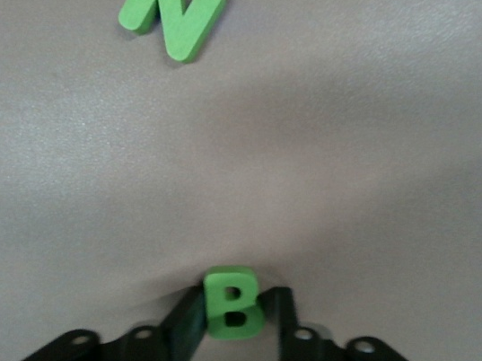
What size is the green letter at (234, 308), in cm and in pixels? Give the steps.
Actual size: about 3.0 cm
Edge pixels: (231, 266), (237, 338)
Apparent size = sqrt((237 - 231)^2 + (338 - 266)^2) = 72 px
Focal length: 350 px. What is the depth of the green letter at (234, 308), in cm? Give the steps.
Depth = focal length * actual size / apparent size = 350 * 3.0 / 72 = 14.6 cm
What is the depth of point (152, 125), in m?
0.139
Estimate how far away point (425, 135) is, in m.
0.143
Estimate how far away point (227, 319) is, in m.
0.146
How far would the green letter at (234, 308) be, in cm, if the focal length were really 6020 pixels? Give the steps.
Depth = focal length * actual size / apparent size = 6020 * 3.0 / 72 = 250.8 cm
